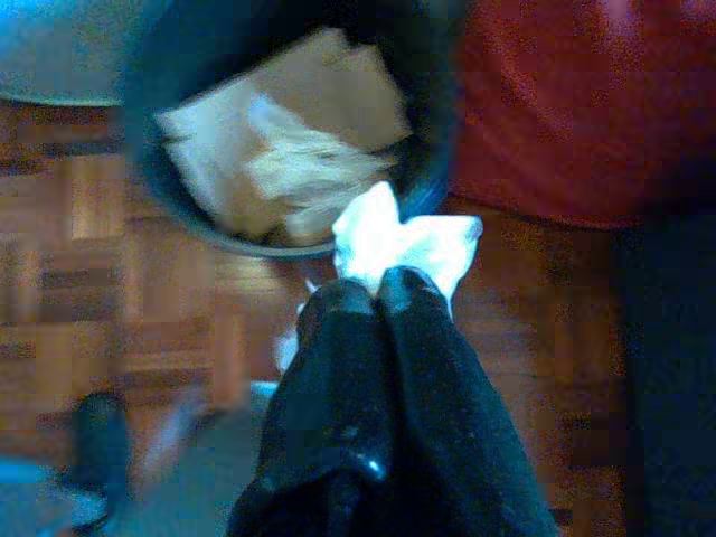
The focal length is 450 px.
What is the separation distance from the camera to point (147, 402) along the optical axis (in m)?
0.627

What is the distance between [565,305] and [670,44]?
15.12 inches

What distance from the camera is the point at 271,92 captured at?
490 mm

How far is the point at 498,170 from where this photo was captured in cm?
58.4

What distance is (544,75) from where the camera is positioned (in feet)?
1.365

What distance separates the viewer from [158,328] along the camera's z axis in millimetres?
636

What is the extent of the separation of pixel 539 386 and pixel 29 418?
713 mm

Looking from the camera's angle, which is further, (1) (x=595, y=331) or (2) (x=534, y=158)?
(1) (x=595, y=331)

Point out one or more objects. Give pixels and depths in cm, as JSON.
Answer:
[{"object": "black bin", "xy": [184, 190], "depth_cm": 42.5}]

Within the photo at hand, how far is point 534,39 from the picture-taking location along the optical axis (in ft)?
1.273

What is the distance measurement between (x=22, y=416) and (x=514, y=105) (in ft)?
2.432

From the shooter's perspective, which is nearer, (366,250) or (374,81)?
(366,250)

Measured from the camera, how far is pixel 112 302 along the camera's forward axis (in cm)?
63.9

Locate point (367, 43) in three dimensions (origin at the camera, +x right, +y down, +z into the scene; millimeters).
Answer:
(11, -236, 476)

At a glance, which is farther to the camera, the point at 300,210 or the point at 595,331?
the point at 595,331

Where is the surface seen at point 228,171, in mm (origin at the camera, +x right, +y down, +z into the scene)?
(-133, -99, 470)

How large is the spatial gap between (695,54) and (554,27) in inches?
4.27

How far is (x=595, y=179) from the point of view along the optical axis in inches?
20.93
